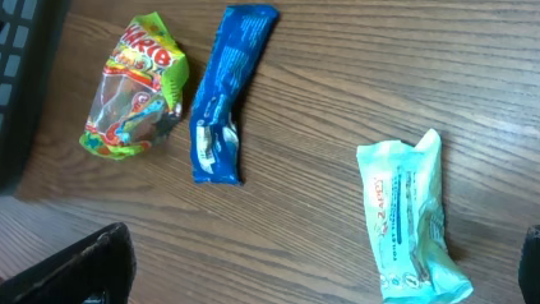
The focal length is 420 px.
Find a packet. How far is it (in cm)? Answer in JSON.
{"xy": [423, 281], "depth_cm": 27.9}
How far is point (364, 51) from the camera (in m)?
0.372
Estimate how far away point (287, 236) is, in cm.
37.9
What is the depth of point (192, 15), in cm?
46.1
